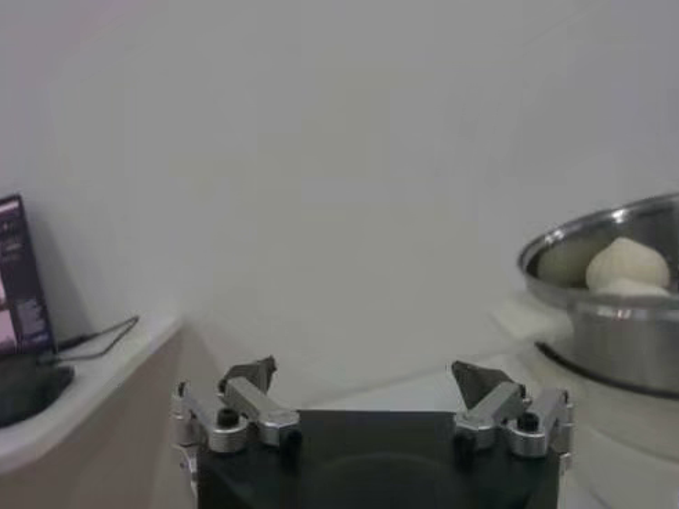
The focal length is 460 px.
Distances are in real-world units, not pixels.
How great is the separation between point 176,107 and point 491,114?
1.508ft

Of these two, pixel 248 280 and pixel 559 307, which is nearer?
pixel 559 307

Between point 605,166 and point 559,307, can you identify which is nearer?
point 559,307

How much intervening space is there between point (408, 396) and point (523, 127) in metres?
0.43

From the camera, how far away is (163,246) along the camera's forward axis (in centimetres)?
71.9

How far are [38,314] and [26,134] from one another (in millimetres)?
276

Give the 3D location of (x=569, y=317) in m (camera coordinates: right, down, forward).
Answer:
(0.179, 0.049, 0.350)

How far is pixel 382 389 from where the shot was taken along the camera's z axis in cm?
72.4

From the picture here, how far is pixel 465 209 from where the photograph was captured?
674 millimetres

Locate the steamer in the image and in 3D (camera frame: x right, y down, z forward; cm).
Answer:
(678, 318), at (21.3, 4.0, 27.9)

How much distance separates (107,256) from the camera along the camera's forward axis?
72.9cm

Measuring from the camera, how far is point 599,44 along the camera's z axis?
2.007 ft

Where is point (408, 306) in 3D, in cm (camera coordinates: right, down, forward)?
(10.9, 8.1, 71.0)

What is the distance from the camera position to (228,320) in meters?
0.73

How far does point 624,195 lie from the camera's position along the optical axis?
2.131ft

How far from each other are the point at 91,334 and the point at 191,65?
460 mm

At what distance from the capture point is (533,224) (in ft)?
2.20

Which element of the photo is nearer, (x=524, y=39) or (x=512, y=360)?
(x=524, y=39)
